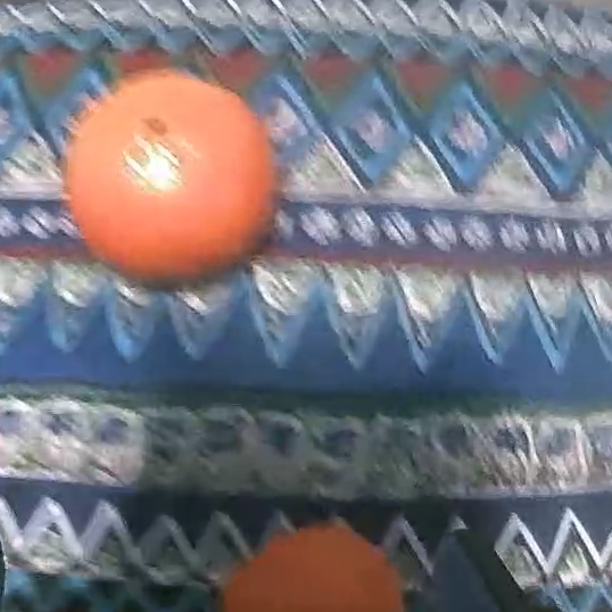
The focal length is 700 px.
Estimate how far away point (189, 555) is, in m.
0.204
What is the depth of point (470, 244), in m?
0.233
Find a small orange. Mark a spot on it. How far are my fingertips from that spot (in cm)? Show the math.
Where the fingertips would meet: at (220, 552), depth ≈ 12.9 cm
Small orange: at (172, 164), depth ≈ 19.4 cm
Ahead = object depth − fingertip depth = 19.4 − 12.9 = 6.5 cm
Right of the fingertips ≈ -1.3 cm
Down from the fingertips ≈ -9.1 cm
Total distance = √(ahead² + right² + down²) = √(6.5² + (-1.3)² + (-9.1)²) = 11.3 cm
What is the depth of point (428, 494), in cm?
20.4
